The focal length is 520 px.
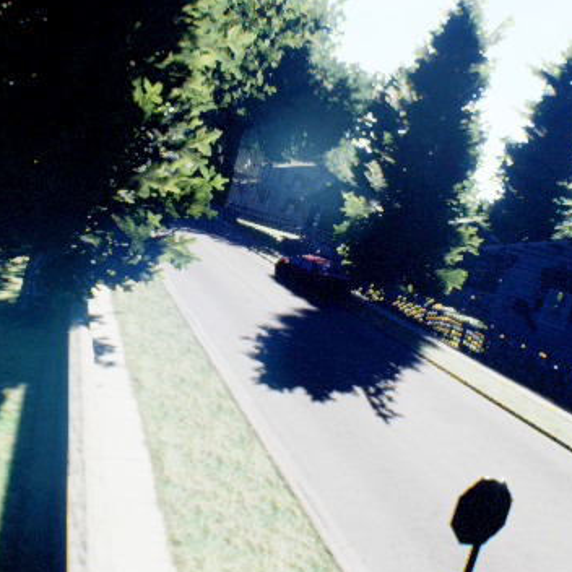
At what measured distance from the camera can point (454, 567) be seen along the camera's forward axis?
728cm

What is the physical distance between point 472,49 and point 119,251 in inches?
851

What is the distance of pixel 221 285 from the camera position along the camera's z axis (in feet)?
67.4

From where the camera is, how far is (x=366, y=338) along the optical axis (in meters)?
19.1

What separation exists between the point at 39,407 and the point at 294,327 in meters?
10.5

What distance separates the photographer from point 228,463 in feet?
25.2

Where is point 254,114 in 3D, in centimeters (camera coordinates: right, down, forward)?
(-330, -1765, 5148)

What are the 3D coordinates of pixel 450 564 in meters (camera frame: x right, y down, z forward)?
(2.11, 3.55, 7.33)

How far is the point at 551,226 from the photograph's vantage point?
4749 cm

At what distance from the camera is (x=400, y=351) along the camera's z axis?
18735mm

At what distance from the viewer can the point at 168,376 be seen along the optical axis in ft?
32.8

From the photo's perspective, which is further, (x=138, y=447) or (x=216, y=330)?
(x=216, y=330)

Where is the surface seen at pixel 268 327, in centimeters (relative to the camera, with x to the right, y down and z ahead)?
(-57, 121, 1635)

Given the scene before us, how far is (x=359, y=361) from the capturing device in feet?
51.6

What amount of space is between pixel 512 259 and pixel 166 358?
751 inches

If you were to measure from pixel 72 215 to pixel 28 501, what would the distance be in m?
5.53

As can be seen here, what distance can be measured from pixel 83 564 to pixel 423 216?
21.9 m

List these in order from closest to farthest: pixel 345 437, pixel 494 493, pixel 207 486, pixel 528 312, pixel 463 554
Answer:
pixel 494 493
pixel 207 486
pixel 463 554
pixel 345 437
pixel 528 312

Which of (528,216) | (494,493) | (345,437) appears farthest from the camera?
(528,216)

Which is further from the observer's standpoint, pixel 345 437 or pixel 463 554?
pixel 345 437

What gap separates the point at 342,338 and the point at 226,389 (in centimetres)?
816

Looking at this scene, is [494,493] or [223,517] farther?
[223,517]

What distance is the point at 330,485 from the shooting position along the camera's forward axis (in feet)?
27.2
